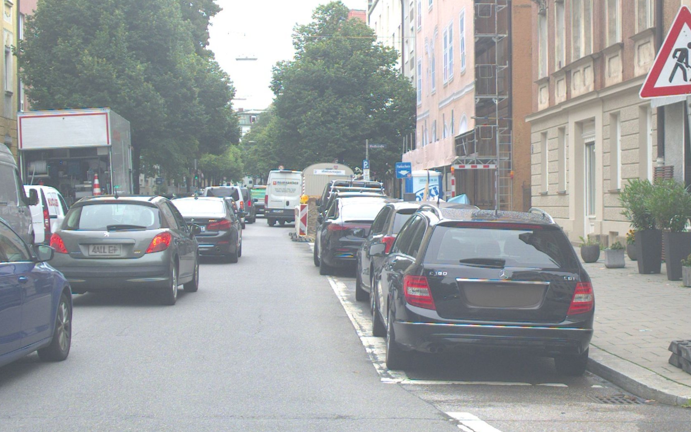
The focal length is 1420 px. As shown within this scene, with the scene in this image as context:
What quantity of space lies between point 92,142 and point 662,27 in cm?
1632

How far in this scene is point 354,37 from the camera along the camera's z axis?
2887 inches

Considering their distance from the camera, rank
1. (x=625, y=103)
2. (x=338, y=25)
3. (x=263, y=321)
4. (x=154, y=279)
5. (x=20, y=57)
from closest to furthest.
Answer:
1. (x=263, y=321)
2. (x=154, y=279)
3. (x=625, y=103)
4. (x=20, y=57)
5. (x=338, y=25)

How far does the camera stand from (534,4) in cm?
4707

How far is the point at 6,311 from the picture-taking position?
34.2ft

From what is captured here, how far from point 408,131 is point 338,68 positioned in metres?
4.96

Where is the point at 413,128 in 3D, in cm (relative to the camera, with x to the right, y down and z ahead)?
(353, -448, 7340)

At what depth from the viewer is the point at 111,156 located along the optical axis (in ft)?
135

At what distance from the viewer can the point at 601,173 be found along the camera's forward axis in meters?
37.1

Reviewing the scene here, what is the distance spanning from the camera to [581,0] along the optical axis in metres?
37.6

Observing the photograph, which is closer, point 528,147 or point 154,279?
point 154,279

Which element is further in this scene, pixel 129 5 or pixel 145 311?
pixel 129 5

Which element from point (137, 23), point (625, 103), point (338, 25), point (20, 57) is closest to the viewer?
point (625, 103)

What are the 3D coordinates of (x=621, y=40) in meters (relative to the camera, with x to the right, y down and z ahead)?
(6.52, -4.12, 33.53)

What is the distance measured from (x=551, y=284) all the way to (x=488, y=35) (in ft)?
117

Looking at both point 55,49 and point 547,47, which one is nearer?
point 547,47

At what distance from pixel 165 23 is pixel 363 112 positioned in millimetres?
16835

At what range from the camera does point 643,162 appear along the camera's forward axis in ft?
103

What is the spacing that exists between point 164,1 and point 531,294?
4777 centimetres

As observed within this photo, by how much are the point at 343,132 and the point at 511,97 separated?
82.1 feet

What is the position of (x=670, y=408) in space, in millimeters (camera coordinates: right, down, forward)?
(2517, 1476, 11005)

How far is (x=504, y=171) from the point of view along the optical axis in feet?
176

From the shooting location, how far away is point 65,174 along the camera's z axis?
132 ft
